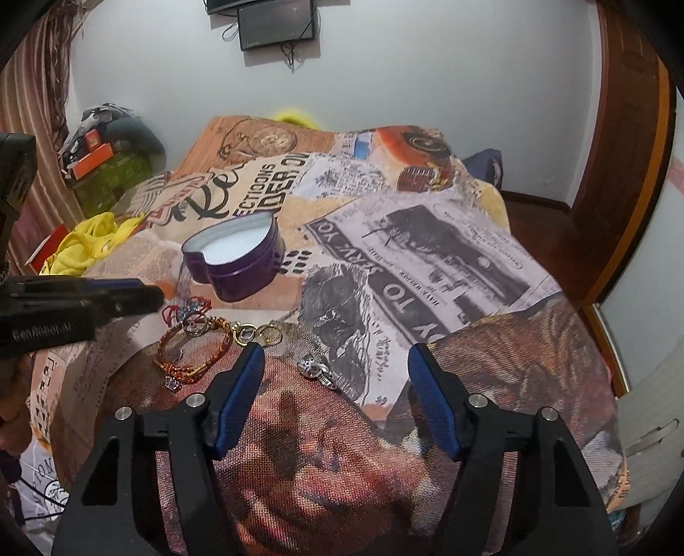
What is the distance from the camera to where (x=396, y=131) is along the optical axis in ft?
2.233

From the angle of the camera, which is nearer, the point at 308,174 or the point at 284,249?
the point at 284,249

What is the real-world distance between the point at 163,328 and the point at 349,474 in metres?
0.168

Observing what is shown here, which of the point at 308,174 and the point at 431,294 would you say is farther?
the point at 308,174

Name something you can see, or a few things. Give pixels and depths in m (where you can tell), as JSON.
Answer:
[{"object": "bedspread", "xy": [427, 264], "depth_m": 0.218}, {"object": "red-and-gold bracelet", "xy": [190, 359]}, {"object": "silver charm", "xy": [316, 369], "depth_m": 0.159}, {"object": "wooden door", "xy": [620, 149]}, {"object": "curtain", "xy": [38, 128]}]

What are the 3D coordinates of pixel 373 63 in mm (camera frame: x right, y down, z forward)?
(208, -1131, 1006)

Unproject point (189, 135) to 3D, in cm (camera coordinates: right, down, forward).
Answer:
(-90.5, -92.8, 129.2)

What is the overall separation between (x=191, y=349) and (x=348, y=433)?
4.88 inches

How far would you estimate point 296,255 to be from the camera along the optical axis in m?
0.244

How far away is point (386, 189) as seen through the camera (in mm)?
383

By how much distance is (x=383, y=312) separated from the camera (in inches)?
7.10

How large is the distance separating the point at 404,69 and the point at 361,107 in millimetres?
337

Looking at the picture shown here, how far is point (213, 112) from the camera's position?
120.1cm

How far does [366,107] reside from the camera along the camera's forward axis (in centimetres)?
119.4

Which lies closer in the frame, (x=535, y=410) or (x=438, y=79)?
(x=535, y=410)

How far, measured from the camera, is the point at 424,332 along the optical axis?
0.532 feet

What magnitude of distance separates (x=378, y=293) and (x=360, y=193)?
0.222 meters

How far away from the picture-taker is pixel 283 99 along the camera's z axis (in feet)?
3.862
